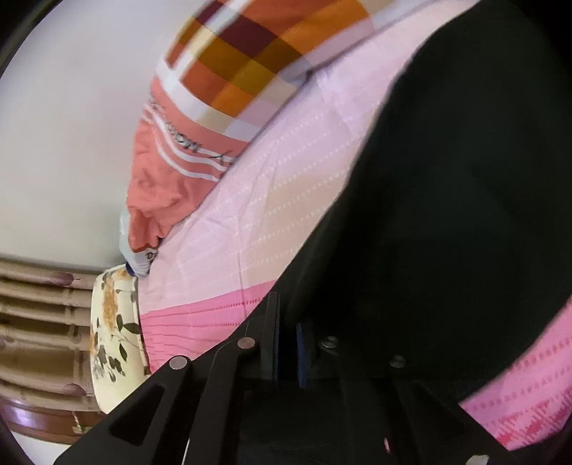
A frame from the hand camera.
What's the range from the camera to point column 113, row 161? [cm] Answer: 34.1 cm.
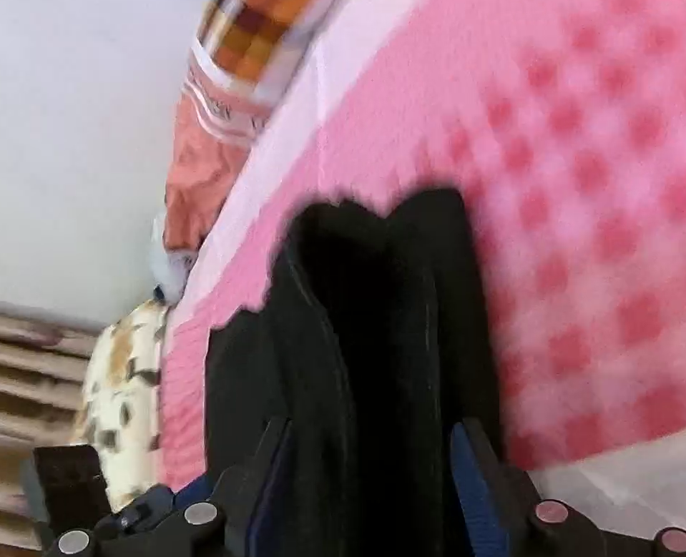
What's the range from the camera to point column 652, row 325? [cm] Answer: 10.5 cm.
